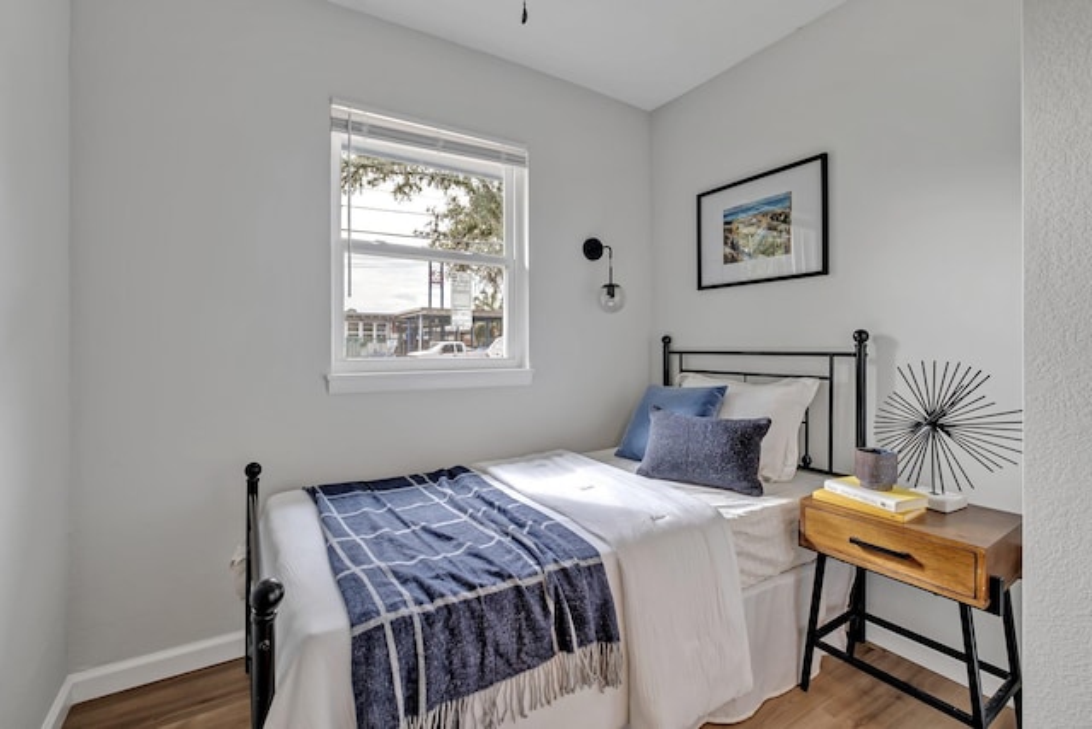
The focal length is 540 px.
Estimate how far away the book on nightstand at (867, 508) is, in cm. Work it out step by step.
Opposite edges: (811, 496), (920, 516)
Actual size ≈ 35.7 cm
Size in pixels = √((920 − 811)² + (516 − 496)²) = 111 px
Depth = focal length × actual size ÷ size in pixels = 540 × 35.7 ÷ 111 = 173.7 cm
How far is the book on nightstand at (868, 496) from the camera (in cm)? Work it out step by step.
Opposite edges: (824, 481), (926, 507)
Actual size ≈ 33.5 cm
Size in pixels = √((926 − 824)² + (507 − 481)²) = 105 px
Depth = focal length × actual size ÷ size in pixels = 540 × 33.5 ÷ 105 = 172.3 cm
